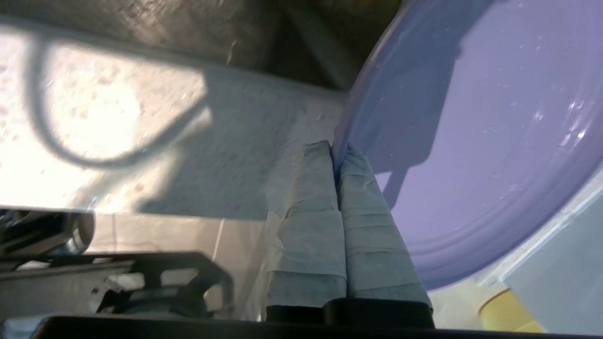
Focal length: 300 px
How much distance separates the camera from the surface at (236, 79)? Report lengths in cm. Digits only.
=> 15.8
